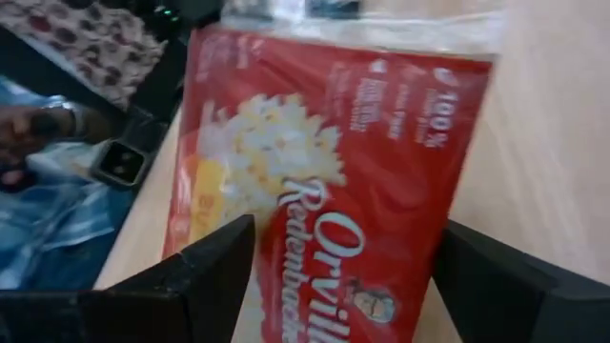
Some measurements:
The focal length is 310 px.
Range to point (359, 173)? No need to be exact. Answer: Relative to the camera, point (359, 173) sits at a depth of 9cm.
how far away is point (519, 22) from the camera in this shot
No need to be exact. Answer: From where the picture was taken, point (519, 22) is about 16cm away.
From this vantage point, how far off is point (130, 177)? No need to be exact. Answer: Point (130, 177) lies at roughly 34cm from the camera.
Depth of point (212, 117) from the viewer? No need to be exact. Answer: The range from the camera to point (212, 117) is 11cm.
Estimate how far from the lens point (572, 294) is. No need to be exact. Answer: Point (572, 294) has a depth from the camera of 6cm.
150cm: is point (162, 29) farther than that from the camera? (Y/N) Answer: N.
